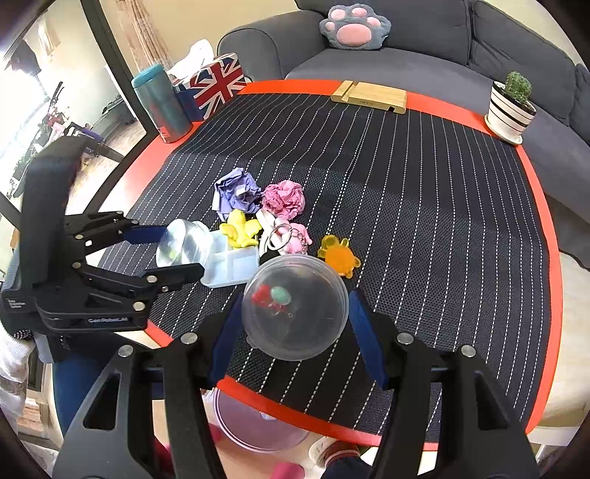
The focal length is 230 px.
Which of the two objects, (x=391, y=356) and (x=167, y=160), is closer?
(x=391, y=356)

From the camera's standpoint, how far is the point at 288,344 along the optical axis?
11.6 centimetres

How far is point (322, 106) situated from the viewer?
13.19 inches

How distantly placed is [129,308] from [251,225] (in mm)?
129

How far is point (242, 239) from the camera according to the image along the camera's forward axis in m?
0.197

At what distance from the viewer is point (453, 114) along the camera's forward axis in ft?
0.953

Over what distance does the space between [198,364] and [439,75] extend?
840 mm

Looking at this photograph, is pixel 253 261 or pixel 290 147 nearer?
pixel 253 261

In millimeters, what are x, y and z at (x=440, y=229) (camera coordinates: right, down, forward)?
(144, -9, 193)

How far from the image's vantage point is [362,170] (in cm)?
24.5

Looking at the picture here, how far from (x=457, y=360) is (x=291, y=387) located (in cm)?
13.2

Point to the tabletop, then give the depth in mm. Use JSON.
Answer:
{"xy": [443, 228], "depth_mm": 192}

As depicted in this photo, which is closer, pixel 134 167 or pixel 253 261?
pixel 253 261

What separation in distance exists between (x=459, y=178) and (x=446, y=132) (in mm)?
108

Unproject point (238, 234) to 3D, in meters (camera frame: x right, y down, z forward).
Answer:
(-0.050, -0.004, 0.198)

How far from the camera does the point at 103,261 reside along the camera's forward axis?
9.79 inches

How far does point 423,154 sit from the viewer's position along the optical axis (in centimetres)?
24.7

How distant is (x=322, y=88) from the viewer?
37.5cm
